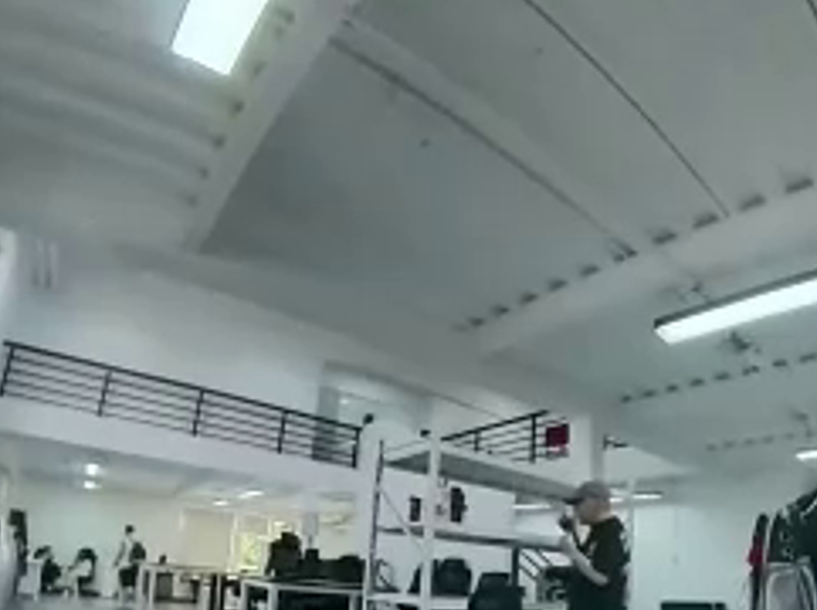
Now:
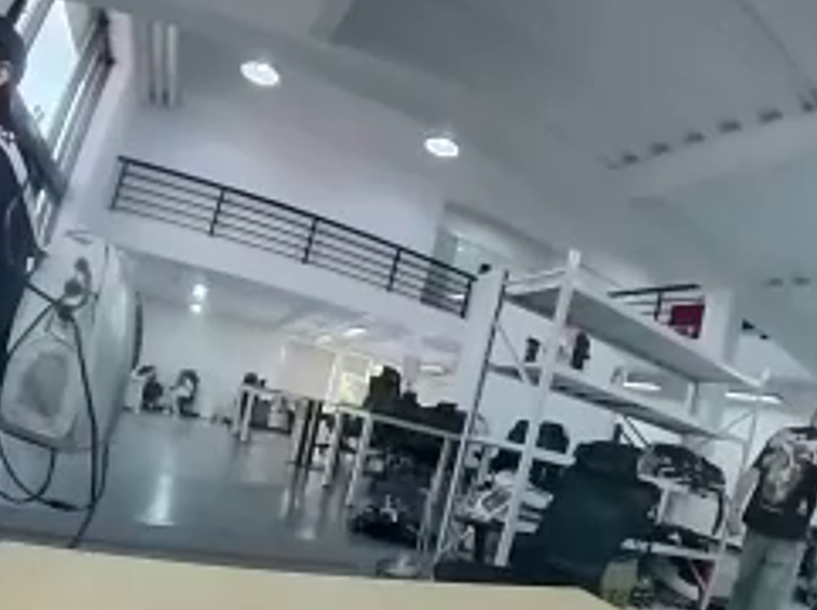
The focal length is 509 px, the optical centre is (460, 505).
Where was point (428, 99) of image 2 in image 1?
[294, 296]
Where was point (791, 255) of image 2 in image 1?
[633, 376]
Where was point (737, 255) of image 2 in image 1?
[587, 383]
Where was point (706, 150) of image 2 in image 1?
[540, 307]
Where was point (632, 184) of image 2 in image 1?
[482, 343]
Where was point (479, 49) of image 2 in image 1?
[332, 247]
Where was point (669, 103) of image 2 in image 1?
[501, 273]
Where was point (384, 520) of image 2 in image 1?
out of view
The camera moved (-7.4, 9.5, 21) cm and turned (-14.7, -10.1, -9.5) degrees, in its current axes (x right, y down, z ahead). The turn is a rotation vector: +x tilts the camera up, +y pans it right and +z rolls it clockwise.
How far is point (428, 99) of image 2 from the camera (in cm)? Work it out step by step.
Same point in image 1: (294, 296)
Lens distortion: too large to triangulate
Depth ≈ 211.2 cm
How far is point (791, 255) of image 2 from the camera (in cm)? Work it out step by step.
Same point in image 1: (633, 376)
Lens distortion: too large to triangulate
Depth ≈ 298.9 cm
